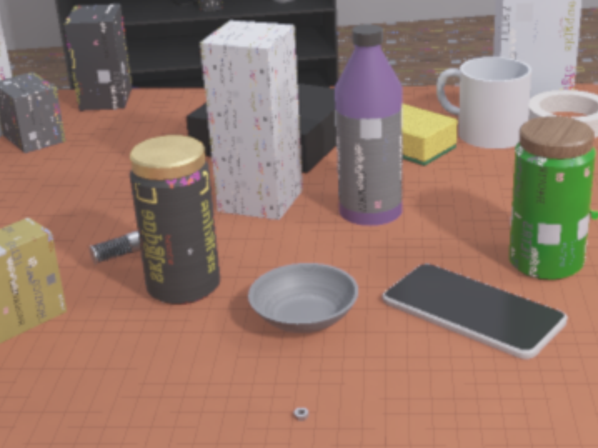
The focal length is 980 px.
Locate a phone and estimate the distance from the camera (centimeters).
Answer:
(477, 310), 84.9 centimeters

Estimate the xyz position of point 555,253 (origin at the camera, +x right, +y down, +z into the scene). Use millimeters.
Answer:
(233, 27, 878)

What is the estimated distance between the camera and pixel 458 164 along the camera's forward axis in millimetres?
1125

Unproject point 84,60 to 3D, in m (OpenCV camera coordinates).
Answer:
(-0.280, -0.214, 1.288)

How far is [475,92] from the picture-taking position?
1.134 m

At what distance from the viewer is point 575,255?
2.904 feet

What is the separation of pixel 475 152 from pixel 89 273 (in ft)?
1.559

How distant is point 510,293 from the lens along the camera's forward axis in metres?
0.869

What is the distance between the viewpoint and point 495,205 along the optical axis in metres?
1.032

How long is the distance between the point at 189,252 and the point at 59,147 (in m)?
0.424

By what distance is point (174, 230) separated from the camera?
854 millimetres

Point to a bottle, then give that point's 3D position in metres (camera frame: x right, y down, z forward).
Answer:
[368,134], at (0.069, -0.089, 0.958)

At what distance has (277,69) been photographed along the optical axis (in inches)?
38.10

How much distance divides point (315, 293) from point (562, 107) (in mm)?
525

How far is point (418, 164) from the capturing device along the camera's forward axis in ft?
3.695
